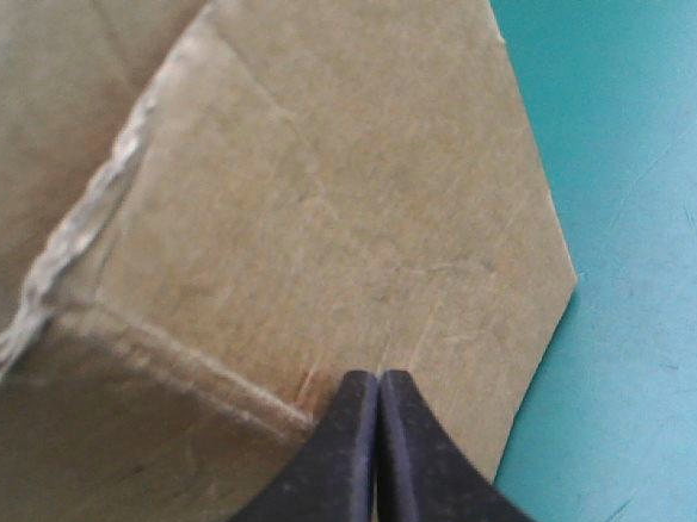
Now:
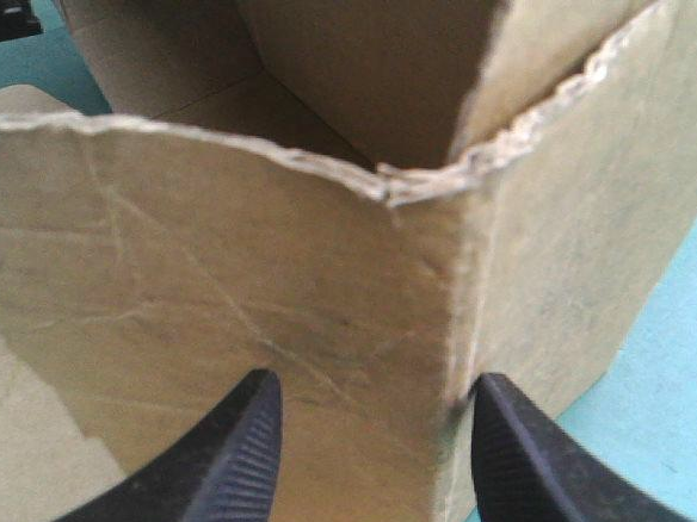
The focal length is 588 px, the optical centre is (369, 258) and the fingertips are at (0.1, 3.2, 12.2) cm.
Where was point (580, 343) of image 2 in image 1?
[493, 287]
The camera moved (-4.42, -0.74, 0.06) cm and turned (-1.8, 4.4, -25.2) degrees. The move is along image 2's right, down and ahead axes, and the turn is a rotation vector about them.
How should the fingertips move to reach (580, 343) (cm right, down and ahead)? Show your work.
Match in image 1: (493, 287)
Lens distortion: small
Without the rotation = (493, 287) rotated by (1.8, -4.4, 25.2) degrees = (428, 308)
Disparity in x = 428 - 580 = -152 px
Pixels from centre = 428 - 369 = 59 px
Depth = (focal length * move right - pixels from centre * move ahead) / disparity = (588 * (-4.42) - 59 * 0.06) / (-152) = (-2598.96 - 3.54) / (-152) = -2602.5 / (-152) = 17.1 cm
Right of the camera = (x - centre x) * depth / focal length = (580 - 369) * 17.1 / 588 = 6.1 cm
Down from the camera = (y - centre y) * depth / focal length = (343 - 258) * 17.1 / 588 = 2.5 cm
From the fingertips = (right, down, depth) - fingertips = (6.1, 2.5, 17.1) - (0.1, 3.2, 12.2) = (6.0, -0.7, 4.9) cm
Between the fingers? no
